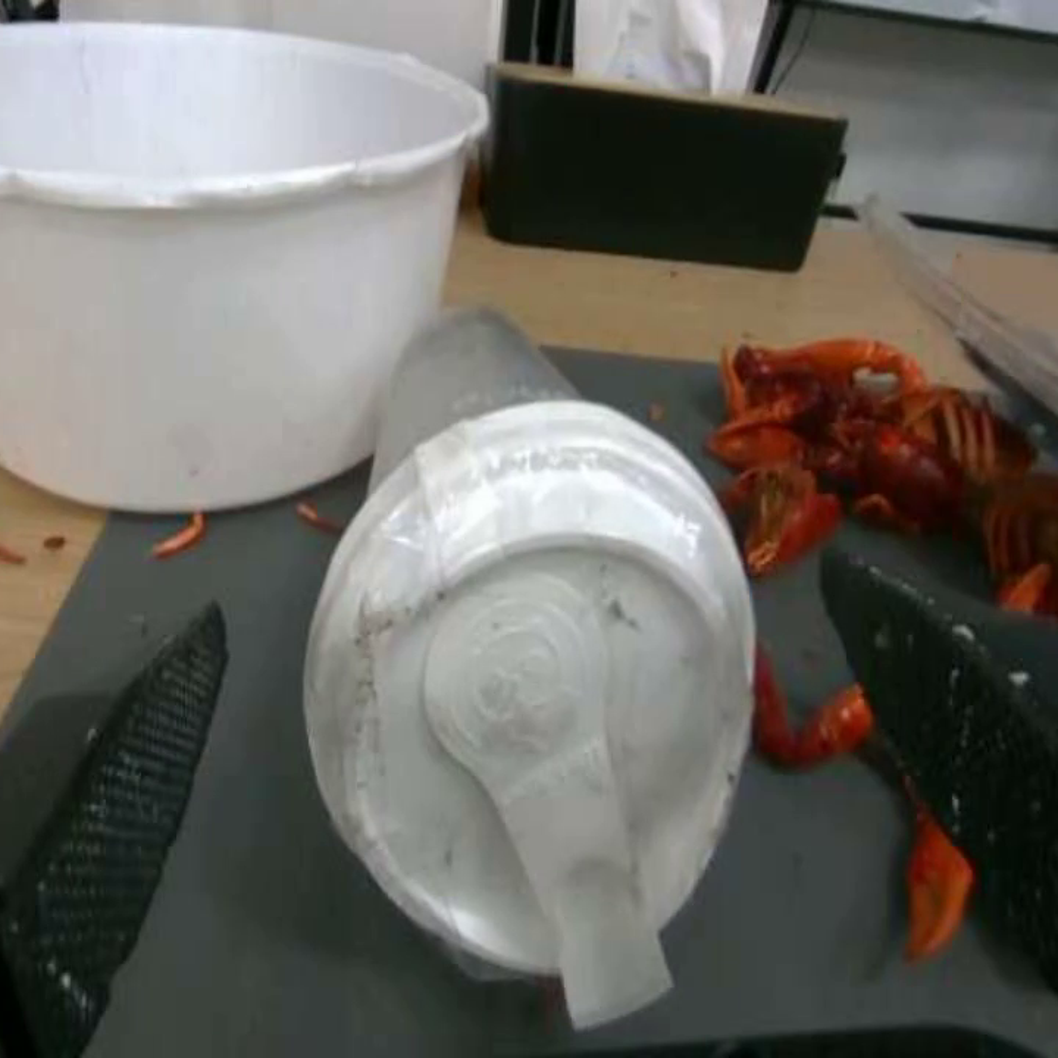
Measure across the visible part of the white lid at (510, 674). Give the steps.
Real size ≈ 7.8 cm
Opposite edges: (315, 618), (746, 742)
Size in the image = √((746 − 315)² + (742 − 618)²) = 448 px
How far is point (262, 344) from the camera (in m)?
0.211
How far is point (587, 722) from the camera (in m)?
0.119
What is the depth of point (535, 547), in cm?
10.9
